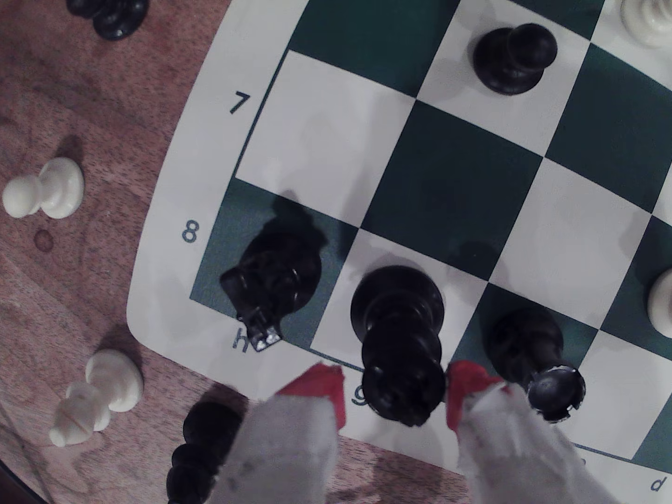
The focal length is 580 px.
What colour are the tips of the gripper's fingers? Red
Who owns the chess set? The photo doesn't show who owns it, so I can't tell.
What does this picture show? A two-fingered gripper is positioned around a chess piece at the edge of a chessboard, with more pieces on the board and on the wooden table beside it.
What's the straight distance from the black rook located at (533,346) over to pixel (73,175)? approx 5.4 inches
